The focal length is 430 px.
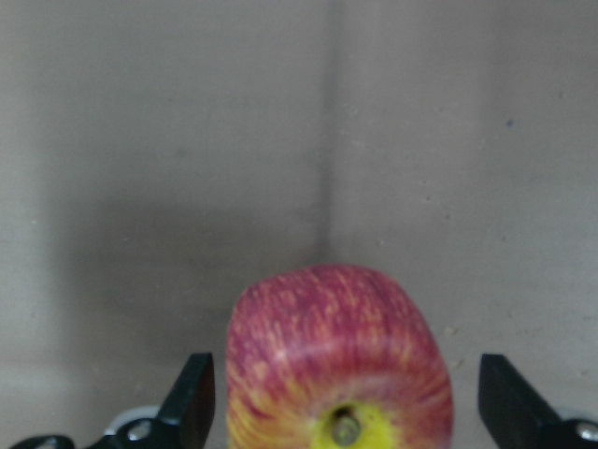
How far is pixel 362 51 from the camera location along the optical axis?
0.465ft

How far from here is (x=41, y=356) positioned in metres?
0.164

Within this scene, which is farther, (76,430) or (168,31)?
(76,430)

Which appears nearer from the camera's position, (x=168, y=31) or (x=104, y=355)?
(x=168, y=31)

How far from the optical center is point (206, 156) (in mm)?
149

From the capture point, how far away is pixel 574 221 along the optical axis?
0.152 meters

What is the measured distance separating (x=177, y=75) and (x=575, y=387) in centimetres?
18.4

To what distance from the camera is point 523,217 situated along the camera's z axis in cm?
15.1

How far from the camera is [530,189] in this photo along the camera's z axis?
0.150m

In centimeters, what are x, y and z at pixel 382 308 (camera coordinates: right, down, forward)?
(2.2, 2.3, 11.7)

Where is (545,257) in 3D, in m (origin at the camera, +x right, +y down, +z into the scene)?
(0.086, 0.012, 0.154)

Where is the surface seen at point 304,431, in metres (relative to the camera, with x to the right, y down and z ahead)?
(0.000, 0.052, 0.109)

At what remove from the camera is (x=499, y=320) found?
0.159 meters

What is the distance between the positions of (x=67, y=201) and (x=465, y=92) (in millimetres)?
142

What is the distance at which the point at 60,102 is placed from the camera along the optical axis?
146 mm

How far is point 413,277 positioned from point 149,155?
0.103m

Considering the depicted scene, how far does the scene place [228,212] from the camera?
0.500 ft

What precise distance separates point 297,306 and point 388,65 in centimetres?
8.4

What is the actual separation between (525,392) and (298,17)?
0.132 meters

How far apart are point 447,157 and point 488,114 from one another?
1.9 centimetres
